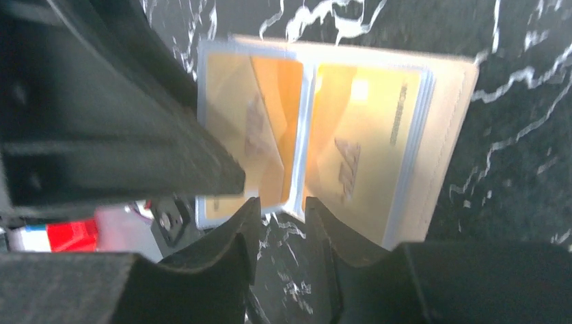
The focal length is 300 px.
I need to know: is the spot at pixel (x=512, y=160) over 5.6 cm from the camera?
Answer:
Yes
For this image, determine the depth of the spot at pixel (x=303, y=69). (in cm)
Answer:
15.7 cm.
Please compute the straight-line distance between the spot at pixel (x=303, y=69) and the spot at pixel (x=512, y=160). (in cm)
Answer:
I get 10.2 cm.
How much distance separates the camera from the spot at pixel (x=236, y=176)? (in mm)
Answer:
It's 125 mm away.
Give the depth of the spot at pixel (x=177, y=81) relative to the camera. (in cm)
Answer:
About 14.8 cm.
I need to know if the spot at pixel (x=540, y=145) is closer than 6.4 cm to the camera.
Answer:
No
